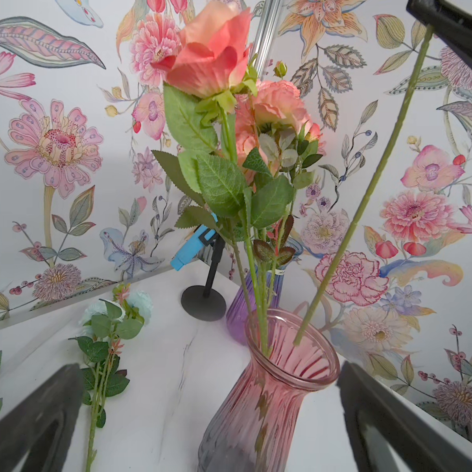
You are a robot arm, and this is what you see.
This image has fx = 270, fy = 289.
How far forward is the pink vase located at (250,430), measured from the fingertips along where the gripper points? (in inches) Roughly is fine. Number only. Answer: 4
Say whether the pink vase located at (250,430) is left of the gripper. Answer: no
What up/down adjustment of the end effector, in its own frame, centers it on the pink vase located at (250,430)? (in inches) Roughly is fine. Number only. Count up as positive. Answer: -8
